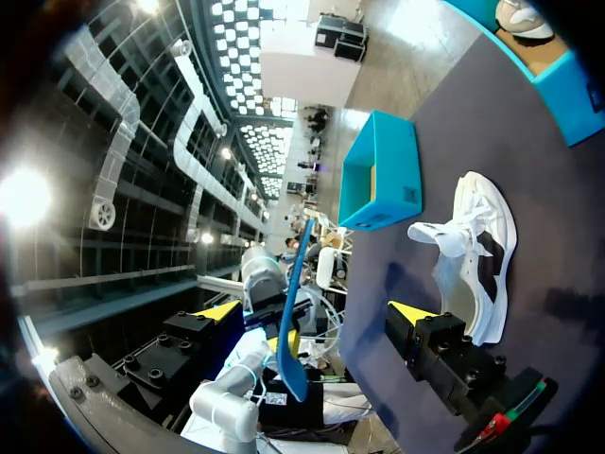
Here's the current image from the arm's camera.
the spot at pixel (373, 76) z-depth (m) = 2.86
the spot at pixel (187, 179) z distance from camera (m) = 5.17
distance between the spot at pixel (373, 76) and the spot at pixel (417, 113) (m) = 3.67
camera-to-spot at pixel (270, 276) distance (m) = 0.40
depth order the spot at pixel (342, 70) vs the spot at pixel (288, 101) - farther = spot at pixel (288, 101)
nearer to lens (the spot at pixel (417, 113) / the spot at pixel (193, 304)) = spot at pixel (417, 113)
